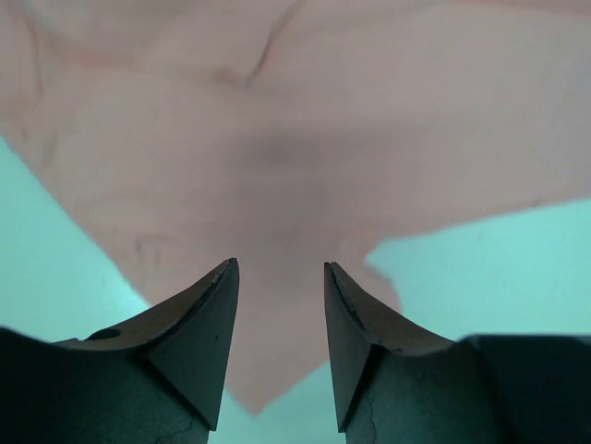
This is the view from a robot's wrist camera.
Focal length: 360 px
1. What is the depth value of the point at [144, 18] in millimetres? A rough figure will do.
250 millimeters
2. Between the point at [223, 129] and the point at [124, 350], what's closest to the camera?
the point at [124, 350]
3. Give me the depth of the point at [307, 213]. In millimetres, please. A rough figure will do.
307 millimeters
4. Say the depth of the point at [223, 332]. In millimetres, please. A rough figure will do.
122 millimeters
